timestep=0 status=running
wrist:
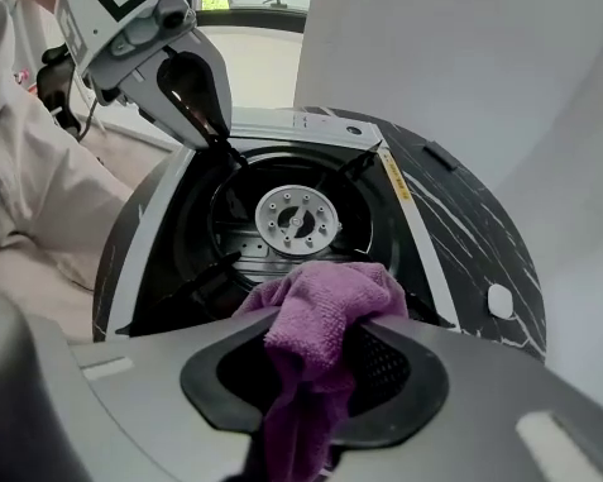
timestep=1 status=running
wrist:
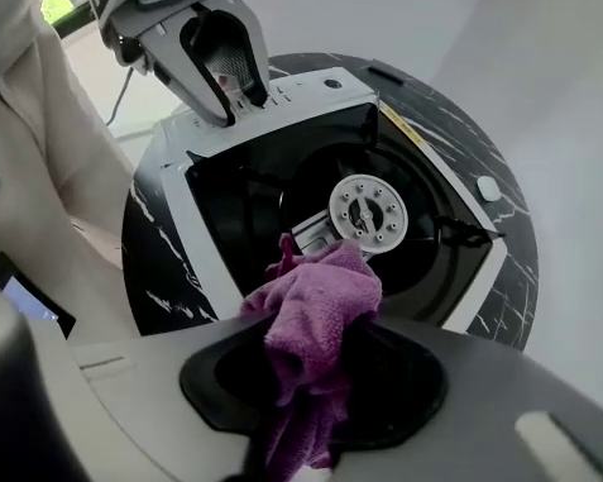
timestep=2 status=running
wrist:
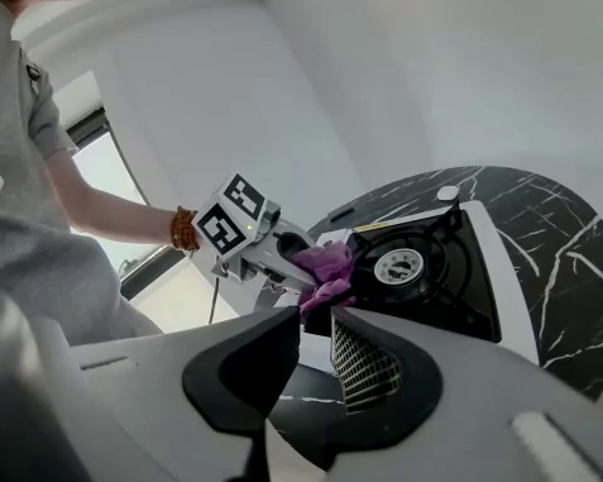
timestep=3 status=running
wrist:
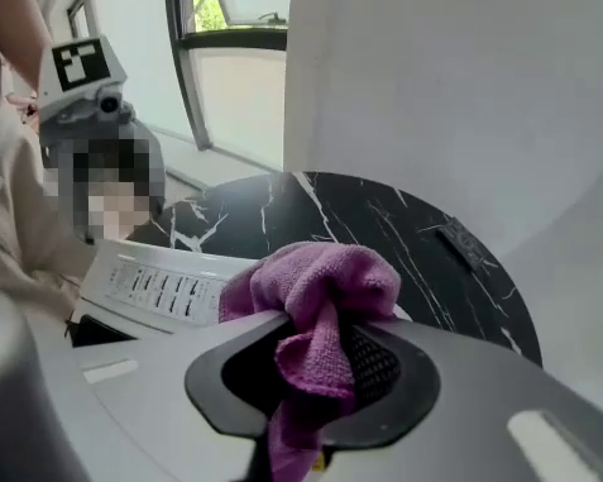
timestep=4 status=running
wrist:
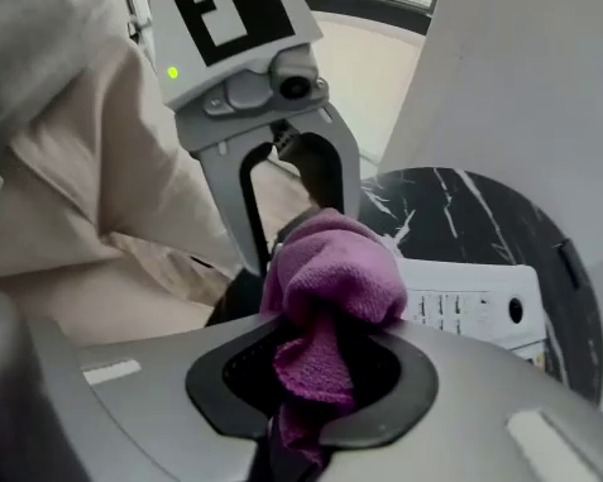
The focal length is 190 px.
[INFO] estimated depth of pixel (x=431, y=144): 49.1 centimetres.
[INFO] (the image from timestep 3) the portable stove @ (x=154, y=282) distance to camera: 15.2 centimetres.
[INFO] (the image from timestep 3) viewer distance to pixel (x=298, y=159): 68.0 centimetres.
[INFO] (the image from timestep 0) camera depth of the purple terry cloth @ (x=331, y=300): 8.9 centimetres.
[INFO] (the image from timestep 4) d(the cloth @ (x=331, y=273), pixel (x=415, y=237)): 19.0 centimetres.
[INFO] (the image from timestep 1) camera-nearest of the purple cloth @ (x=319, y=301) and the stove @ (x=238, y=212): The purple cloth.
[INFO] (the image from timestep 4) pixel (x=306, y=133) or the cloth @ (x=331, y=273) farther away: Pixel (x=306, y=133).
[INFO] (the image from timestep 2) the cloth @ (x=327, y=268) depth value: 25.8 centimetres.
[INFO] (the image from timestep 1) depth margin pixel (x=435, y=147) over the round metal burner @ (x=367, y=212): 13.7 centimetres.
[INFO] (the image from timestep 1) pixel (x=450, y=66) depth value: 49.1 centimetres.
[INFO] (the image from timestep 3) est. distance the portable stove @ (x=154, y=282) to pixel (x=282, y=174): 28.1 centimetres.
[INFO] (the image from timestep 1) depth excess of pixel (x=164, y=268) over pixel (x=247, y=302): 6.7 centimetres.
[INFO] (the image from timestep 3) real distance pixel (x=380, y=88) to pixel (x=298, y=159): 38.5 centimetres.
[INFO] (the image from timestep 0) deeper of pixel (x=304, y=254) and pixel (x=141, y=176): Pixel (x=141, y=176).
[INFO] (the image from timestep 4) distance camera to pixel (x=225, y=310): 20.4 centimetres.
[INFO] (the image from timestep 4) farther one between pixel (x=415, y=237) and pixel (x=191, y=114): Pixel (x=415, y=237).
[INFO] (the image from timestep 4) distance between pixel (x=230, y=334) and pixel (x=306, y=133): 12.5 centimetres.
